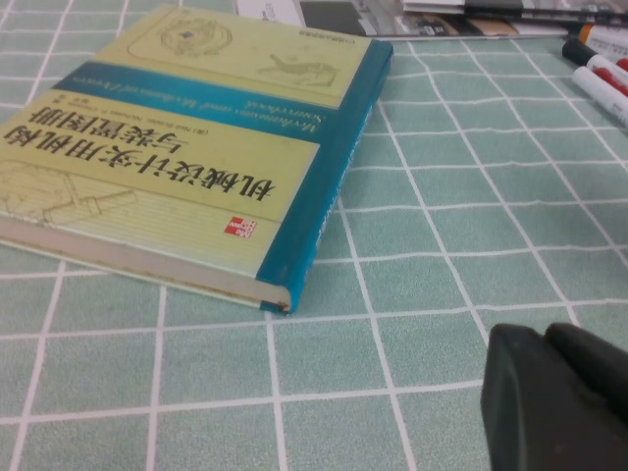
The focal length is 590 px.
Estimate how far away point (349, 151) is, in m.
0.348
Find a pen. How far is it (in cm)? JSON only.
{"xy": [609, 98], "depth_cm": 43.7}
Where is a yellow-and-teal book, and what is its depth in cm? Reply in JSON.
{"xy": [183, 162], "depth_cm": 32.5}
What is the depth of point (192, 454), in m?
0.227
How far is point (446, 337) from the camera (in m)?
0.275
